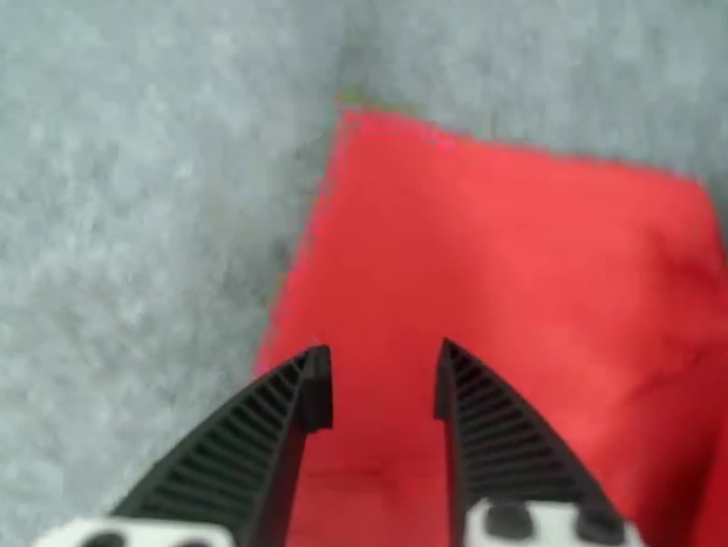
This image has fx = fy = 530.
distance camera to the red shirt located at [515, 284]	14 cm.
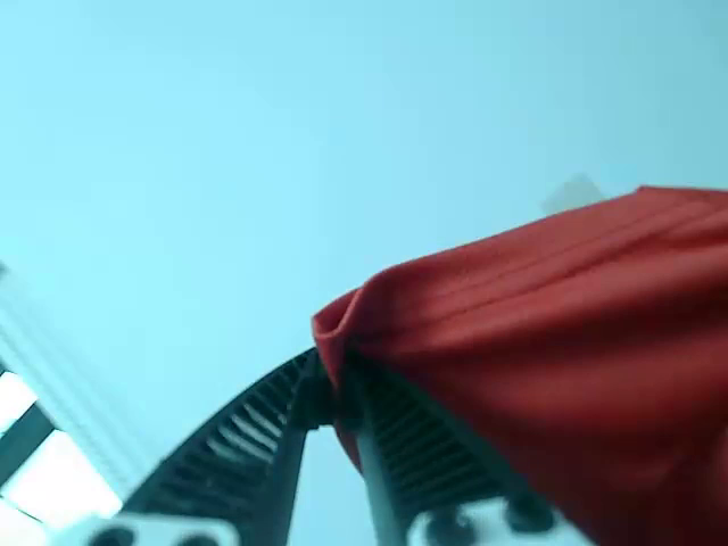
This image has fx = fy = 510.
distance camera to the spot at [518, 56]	53 cm.
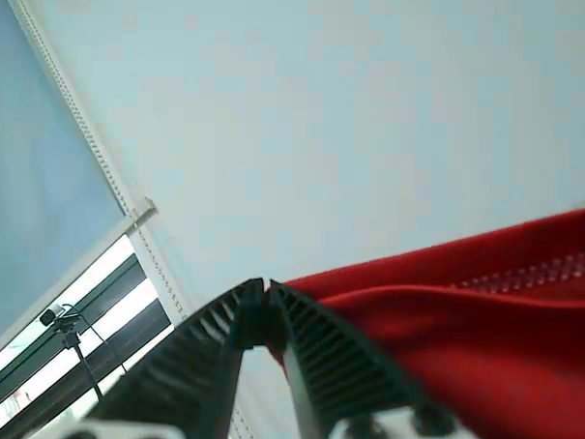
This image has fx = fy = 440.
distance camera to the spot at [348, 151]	53 cm.
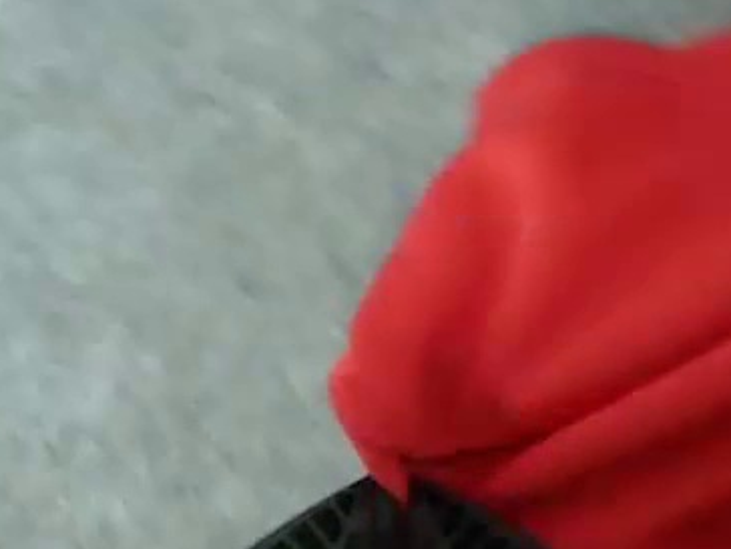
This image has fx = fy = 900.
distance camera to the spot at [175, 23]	24 cm.
